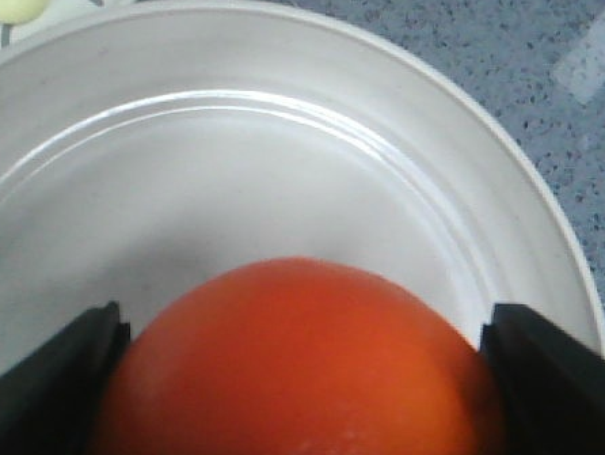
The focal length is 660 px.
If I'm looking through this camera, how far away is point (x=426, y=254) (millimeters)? About 198mm.
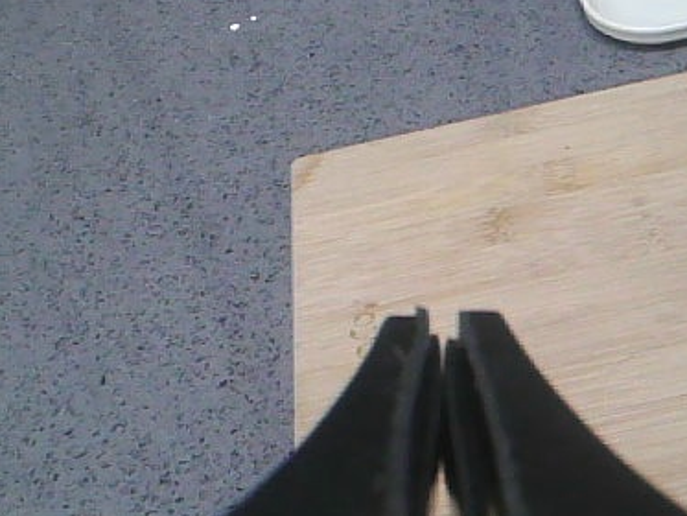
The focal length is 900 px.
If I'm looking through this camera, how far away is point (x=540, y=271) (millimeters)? About 321mm.
